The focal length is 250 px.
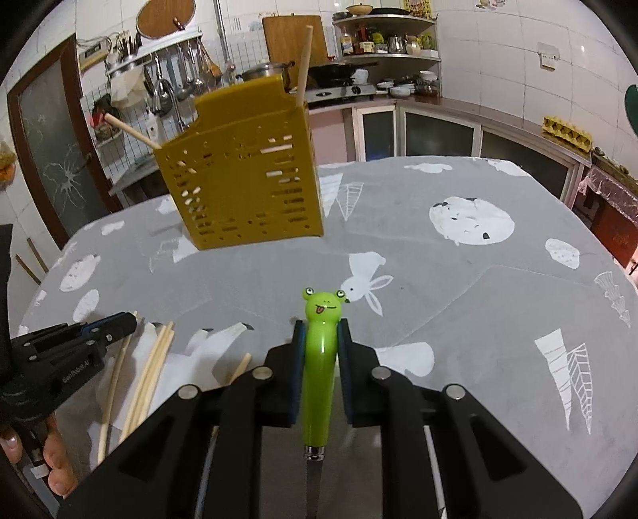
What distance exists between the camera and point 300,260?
22.7 cm

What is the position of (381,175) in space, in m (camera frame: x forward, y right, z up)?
(0.327, 0.087, 0.123)

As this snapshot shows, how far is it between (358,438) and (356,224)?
201 mm

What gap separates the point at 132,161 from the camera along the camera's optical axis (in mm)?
1084

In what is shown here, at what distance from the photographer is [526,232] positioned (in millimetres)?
212

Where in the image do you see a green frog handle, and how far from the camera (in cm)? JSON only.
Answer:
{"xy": [320, 359], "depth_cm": 10.2}

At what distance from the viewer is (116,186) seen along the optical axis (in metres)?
0.719

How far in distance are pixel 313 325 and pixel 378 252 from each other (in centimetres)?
12.7

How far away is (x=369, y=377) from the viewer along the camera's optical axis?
7.3cm

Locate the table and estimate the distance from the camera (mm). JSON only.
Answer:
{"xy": [266, 279], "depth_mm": 214}

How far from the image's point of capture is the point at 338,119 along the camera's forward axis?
1137mm

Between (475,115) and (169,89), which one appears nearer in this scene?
(475,115)

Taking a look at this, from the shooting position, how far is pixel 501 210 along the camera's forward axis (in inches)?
9.70

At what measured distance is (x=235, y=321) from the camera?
184mm

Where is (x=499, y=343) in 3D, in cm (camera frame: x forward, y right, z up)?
(13.4, 12.8, -5.8)

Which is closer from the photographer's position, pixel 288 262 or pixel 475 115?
pixel 288 262

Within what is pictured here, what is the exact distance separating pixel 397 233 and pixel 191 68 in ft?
5.031

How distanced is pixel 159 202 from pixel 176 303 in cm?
28.7

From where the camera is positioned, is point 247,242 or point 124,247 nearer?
point 247,242
